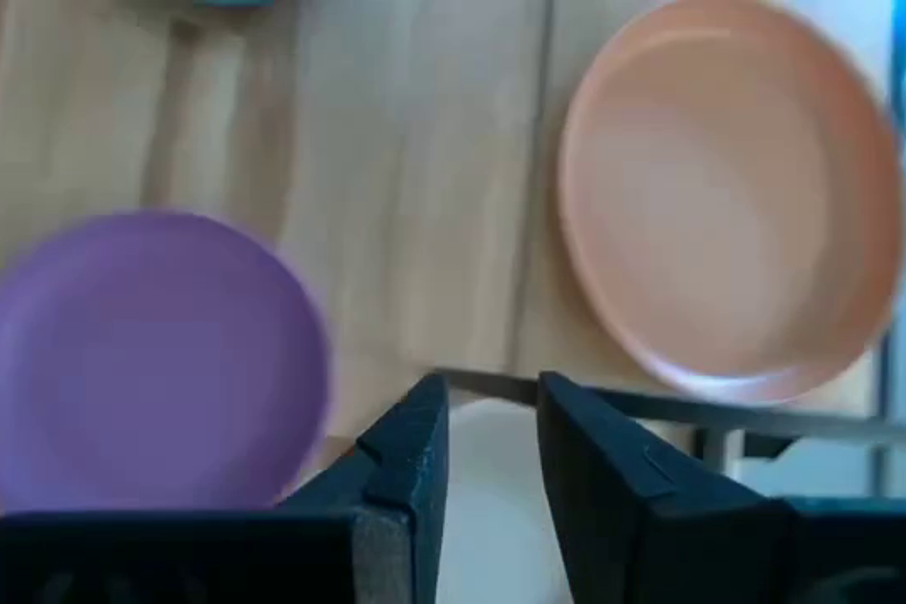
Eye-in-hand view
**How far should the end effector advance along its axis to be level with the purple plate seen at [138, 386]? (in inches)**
7.4

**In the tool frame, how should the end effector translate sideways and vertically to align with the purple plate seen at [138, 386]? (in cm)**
19.3 left, then 10.4 down

